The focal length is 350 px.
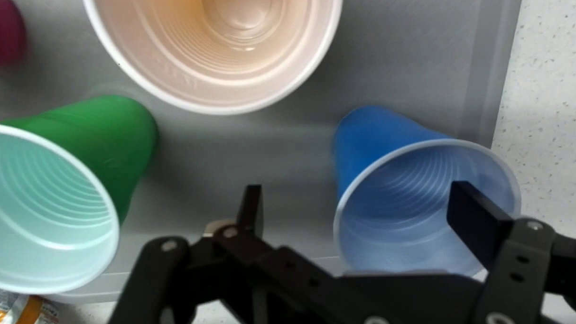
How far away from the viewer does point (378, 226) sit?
0.230 meters

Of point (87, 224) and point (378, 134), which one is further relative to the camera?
point (87, 224)

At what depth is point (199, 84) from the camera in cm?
16.0

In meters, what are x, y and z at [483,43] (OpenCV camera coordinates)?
(0.140, -0.085, 0.246)

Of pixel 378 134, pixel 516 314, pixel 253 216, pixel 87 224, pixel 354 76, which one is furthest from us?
pixel 354 76

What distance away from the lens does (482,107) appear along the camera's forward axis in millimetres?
260

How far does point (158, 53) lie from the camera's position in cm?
15.7

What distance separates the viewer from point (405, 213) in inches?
9.17

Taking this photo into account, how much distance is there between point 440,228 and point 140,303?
7.29 inches

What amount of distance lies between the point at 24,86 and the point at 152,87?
0.181 m

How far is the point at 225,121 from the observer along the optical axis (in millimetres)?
269

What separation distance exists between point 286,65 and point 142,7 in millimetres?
67

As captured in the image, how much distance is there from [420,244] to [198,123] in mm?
180

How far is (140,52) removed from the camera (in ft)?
0.471

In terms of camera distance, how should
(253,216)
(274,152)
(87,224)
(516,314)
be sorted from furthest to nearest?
(274,152)
(87,224)
(253,216)
(516,314)

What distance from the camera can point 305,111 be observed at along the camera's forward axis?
268mm

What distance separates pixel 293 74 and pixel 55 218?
0.176 metres

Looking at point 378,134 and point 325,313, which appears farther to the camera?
point 378,134

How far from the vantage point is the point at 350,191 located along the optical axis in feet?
0.525

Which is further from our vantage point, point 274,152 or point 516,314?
point 274,152

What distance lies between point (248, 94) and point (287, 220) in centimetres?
18.1

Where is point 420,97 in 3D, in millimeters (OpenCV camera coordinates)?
(102, -50, 267)

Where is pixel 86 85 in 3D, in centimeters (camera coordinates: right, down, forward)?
(-14.7, -5.6, 25.3)
